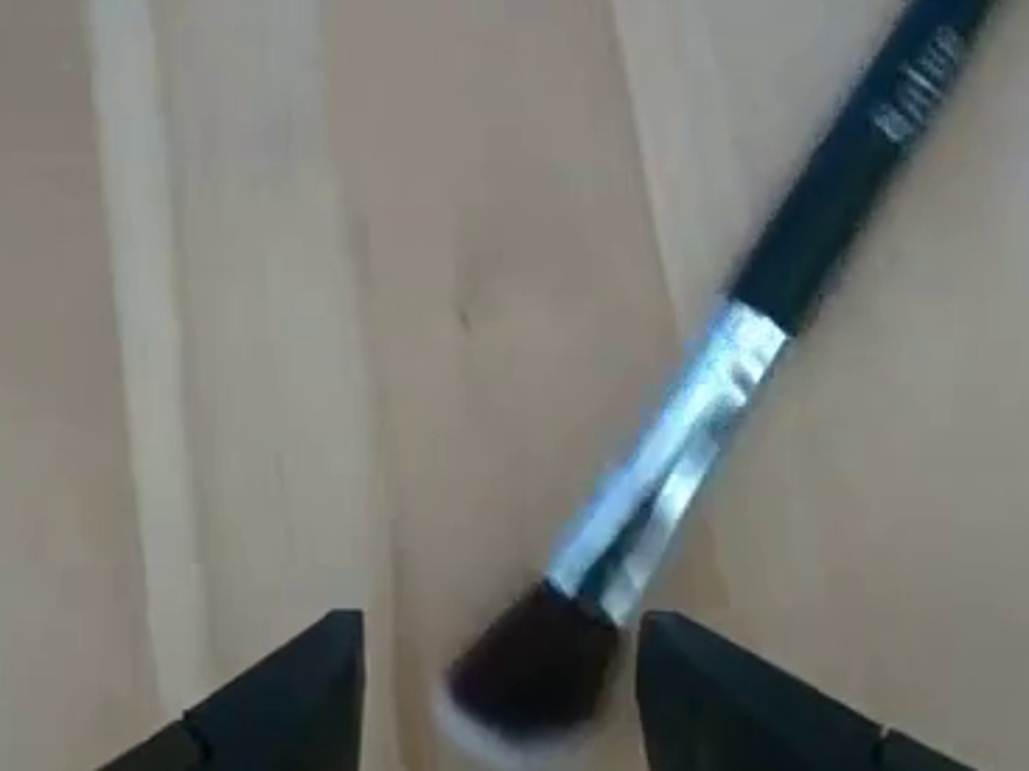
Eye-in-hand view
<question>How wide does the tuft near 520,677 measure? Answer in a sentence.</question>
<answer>A grasp on the tuft near 520,677 requires a jaw opening of about 0.021m.</answer>
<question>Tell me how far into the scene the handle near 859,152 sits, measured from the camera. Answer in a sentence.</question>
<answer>The depth at the handle near 859,152 is 0.126m.</answer>
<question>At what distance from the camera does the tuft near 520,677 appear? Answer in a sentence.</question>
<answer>The z-distance from the camera to the tuft near 520,677 is 0.135m.</answer>
